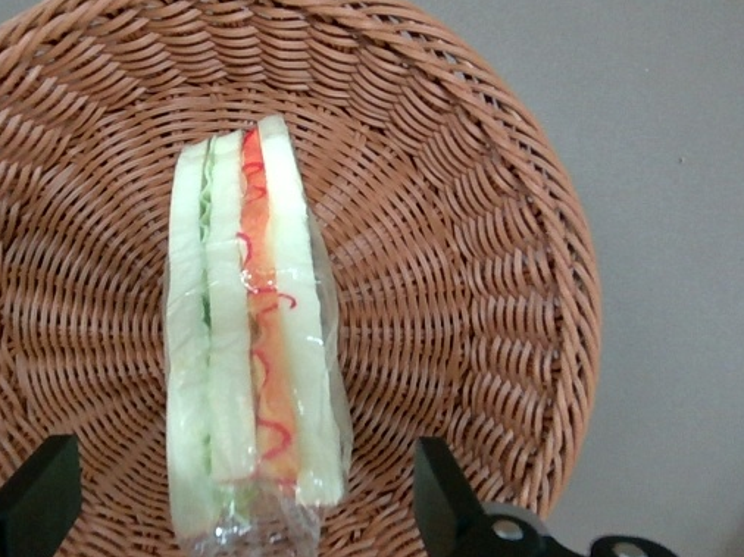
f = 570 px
From the tips of the fingers, how far is it to the sandwich located at [253, 344]? Use cm. No need to be exact.

3

What is the separation between the fingertips and the basket located at [11, 256]? Use cm. No need to be exact.

16

